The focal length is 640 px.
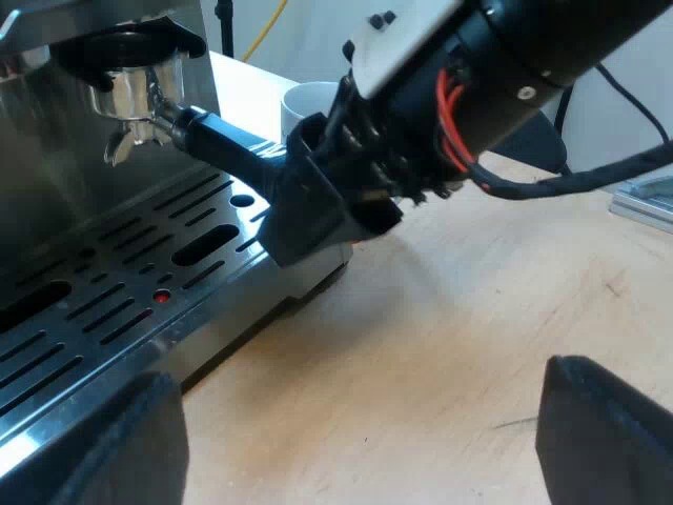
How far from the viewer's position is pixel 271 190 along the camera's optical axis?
319mm

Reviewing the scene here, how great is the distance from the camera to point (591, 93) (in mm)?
1402

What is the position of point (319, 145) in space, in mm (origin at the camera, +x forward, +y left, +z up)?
(276, 11, 53)

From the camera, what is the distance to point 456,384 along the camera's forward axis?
42.9cm

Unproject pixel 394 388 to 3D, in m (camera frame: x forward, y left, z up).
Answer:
(0.423, -0.033, -0.080)

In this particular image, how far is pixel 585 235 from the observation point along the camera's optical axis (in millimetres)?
579

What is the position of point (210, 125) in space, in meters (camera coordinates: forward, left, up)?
(0.347, 0.073, 0.077)

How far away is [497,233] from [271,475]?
1.023ft

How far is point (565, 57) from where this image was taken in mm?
212

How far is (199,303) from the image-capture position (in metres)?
0.392

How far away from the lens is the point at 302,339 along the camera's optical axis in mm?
451

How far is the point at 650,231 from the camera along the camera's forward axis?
23.17 inches

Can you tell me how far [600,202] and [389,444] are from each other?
36.6cm

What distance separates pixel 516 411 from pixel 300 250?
199mm

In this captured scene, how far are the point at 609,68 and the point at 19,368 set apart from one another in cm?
132.7

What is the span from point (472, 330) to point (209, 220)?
0.682ft

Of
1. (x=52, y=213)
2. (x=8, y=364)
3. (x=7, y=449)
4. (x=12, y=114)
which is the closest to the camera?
(x=7, y=449)

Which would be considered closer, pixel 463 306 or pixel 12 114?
pixel 12 114

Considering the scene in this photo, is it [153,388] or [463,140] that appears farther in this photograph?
[463,140]

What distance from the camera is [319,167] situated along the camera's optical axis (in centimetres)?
27.5

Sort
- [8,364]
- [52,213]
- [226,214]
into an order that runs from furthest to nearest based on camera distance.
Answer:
[226,214] > [52,213] > [8,364]

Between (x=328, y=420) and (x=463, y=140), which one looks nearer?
(x=463, y=140)

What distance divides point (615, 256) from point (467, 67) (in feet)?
1.268
